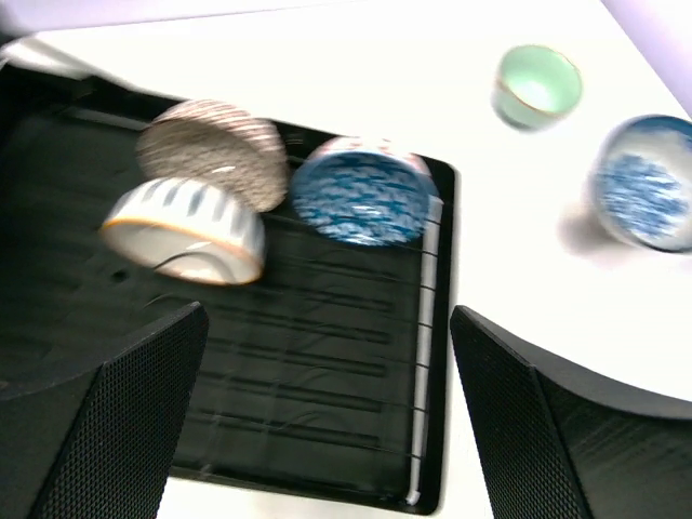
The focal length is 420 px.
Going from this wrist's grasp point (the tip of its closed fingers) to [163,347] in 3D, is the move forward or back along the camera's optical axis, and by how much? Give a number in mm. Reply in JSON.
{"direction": "back", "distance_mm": 35}

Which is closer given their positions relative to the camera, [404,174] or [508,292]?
[404,174]

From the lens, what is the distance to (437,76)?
0.573 metres

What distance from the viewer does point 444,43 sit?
600 millimetres

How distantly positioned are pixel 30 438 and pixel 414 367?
34.2 centimetres

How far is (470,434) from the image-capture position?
0.400 metres

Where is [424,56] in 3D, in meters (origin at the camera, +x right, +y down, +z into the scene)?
(0.111, -0.285, 0.583)

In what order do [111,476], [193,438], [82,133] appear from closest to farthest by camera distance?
[111,476], [193,438], [82,133]

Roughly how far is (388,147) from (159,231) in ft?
0.629

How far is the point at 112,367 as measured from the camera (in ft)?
0.295

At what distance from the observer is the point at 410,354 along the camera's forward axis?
38.8cm

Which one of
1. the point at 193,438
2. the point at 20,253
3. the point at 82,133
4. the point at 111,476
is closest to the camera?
the point at 111,476

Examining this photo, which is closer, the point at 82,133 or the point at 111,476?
the point at 111,476

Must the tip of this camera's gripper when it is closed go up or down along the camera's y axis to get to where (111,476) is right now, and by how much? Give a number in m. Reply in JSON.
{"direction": "down", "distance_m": 0.028}

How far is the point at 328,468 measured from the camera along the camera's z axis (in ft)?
1.119

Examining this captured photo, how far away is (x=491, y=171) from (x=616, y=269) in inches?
7.48

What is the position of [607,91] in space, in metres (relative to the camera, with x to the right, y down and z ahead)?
(0.391, -0.255, 0.623)

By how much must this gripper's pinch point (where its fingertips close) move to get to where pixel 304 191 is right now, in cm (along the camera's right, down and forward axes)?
(-2.9, -7.9, 21.8)

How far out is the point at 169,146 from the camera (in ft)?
1.173

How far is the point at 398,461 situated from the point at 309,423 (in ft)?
0.263

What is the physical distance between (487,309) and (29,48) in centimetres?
59.1

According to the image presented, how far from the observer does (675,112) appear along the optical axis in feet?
2.077

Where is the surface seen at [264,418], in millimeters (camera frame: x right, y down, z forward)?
(-66, 130, 349)

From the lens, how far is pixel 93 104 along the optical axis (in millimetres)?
381

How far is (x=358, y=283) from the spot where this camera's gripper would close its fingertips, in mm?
259

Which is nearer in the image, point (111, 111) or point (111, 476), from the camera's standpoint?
point (111, 476)
